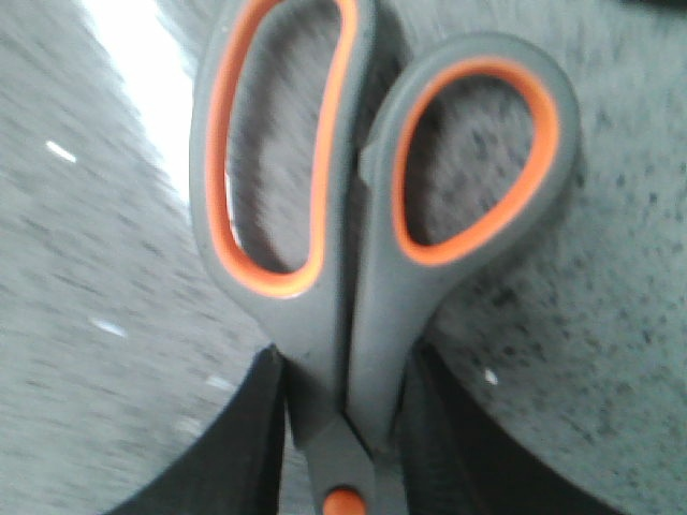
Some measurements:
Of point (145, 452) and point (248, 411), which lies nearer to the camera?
Pretty sure it's point (248, 411).
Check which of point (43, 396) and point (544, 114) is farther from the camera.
Point (43, 396), I'd say.
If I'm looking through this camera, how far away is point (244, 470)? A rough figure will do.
Estimated at 7 cm.
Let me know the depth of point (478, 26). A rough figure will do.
12 cm or so.
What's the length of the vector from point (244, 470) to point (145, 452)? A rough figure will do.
The distance is about 8 cm.
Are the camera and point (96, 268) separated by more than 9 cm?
yes
